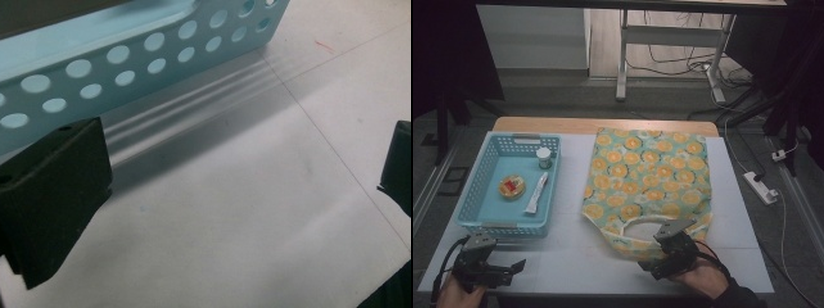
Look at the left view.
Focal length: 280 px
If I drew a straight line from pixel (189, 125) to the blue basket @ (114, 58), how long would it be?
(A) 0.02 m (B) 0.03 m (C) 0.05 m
C
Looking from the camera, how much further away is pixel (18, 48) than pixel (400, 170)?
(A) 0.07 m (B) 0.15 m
A
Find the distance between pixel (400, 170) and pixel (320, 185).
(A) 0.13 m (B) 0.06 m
B
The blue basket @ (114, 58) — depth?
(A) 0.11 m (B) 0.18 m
A
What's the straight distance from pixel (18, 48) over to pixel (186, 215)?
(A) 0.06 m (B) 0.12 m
B
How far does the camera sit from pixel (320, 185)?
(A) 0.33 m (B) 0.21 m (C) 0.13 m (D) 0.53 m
C
